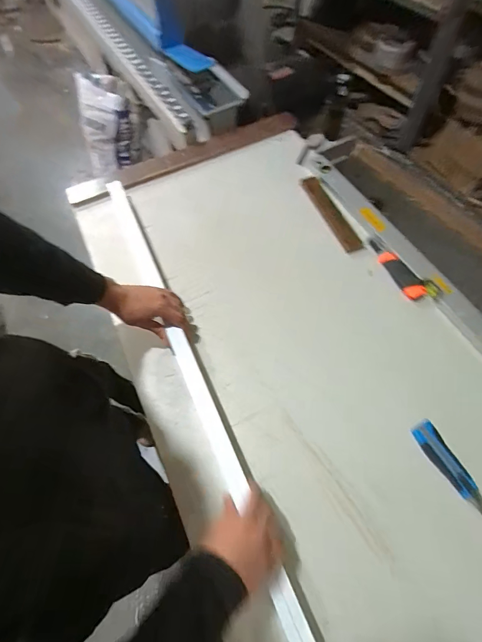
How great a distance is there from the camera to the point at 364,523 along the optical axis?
53.2cm

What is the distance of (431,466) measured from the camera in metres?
0.548

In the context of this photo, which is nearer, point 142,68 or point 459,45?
point 142,68

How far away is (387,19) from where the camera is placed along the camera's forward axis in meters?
1.921

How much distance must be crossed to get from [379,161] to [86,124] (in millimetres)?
1652

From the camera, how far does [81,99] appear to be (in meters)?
1.700

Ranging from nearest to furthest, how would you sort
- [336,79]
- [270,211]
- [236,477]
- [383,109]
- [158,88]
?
[236,477] → [270,211] → [158,88] → [336,79] → [383,109]

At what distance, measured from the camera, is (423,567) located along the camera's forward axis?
0.490 metres

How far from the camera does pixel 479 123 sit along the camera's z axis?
168.6 cm

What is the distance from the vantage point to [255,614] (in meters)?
0.487

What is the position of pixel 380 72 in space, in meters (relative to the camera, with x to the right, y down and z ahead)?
(0.785, -1.400, 1.865)

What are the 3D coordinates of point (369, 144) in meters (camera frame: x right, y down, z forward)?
(0.841, -1.161, 2.171)

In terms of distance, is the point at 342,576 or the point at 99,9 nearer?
the point at 342,576

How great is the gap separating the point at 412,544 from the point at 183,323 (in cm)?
52.5

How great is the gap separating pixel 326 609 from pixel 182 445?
325mm

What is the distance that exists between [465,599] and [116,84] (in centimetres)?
223.6

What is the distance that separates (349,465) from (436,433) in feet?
0.532

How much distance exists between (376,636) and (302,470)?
0.228m

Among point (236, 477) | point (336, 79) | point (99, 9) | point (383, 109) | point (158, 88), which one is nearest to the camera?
point (236, 477)

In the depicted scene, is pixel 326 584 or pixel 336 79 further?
pixel 336 79

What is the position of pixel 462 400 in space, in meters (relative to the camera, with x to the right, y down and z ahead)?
(0.389, 0.140, 0.580)

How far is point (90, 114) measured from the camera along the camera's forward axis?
1686mm

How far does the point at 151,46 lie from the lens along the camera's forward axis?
116.2 centimetres
